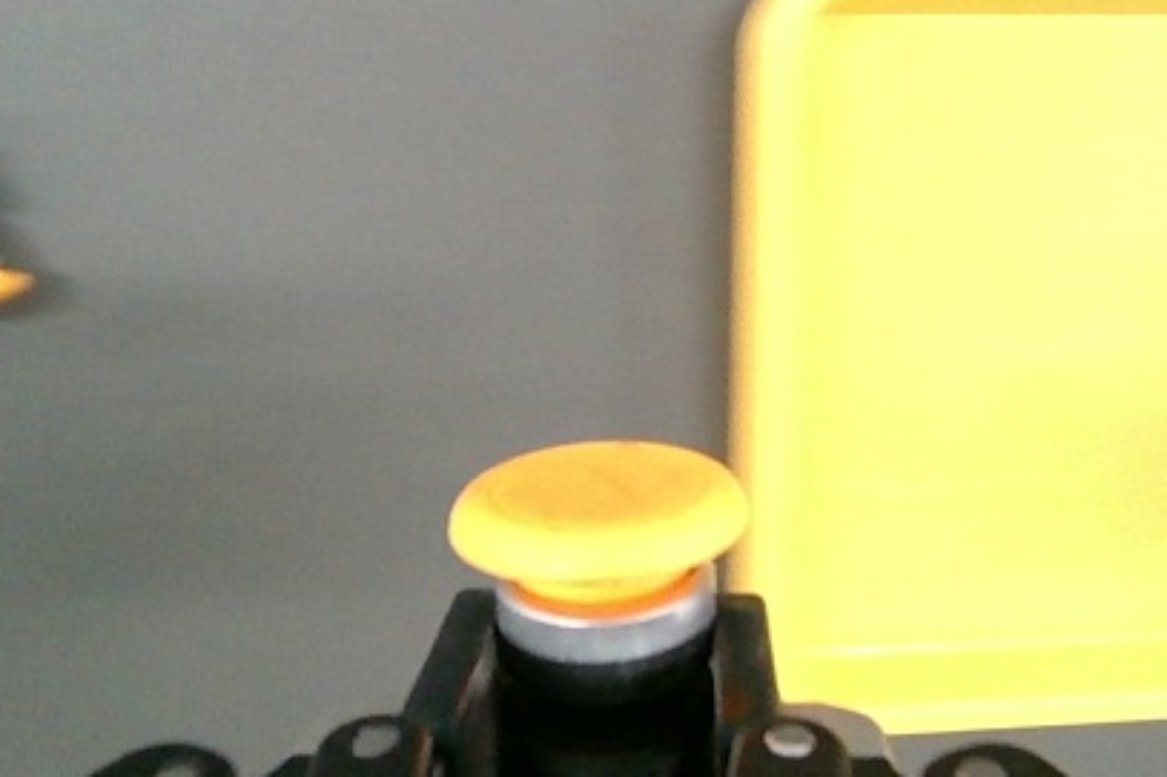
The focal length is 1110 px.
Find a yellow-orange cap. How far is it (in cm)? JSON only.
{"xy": [597, 523], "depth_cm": 13.4}
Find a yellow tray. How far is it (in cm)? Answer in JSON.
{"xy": [1073, 205], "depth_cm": 45.8}
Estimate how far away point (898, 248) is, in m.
0.458
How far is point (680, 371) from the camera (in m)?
0.468
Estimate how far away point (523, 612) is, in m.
0.138
